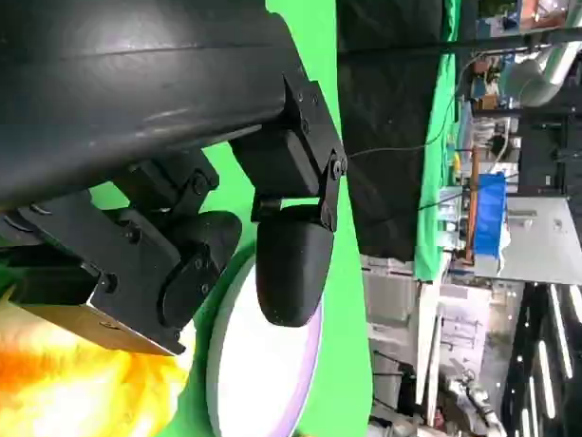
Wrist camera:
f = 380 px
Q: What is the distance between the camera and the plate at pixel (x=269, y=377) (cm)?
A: 35.7 cm.
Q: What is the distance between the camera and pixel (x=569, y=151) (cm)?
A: 207.7 cm.
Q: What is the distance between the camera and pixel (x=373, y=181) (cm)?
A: 101.8 cm.
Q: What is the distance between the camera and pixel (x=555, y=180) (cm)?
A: 212.1 cm.
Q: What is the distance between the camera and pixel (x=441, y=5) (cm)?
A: 76.6 cm.
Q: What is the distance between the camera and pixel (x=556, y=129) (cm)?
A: 213.1 cm.
